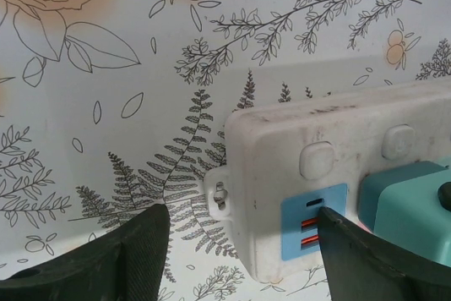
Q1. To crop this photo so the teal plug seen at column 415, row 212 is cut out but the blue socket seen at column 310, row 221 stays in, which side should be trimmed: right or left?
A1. right

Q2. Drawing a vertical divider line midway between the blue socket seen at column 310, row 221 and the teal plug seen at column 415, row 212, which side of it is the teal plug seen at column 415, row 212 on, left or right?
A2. right

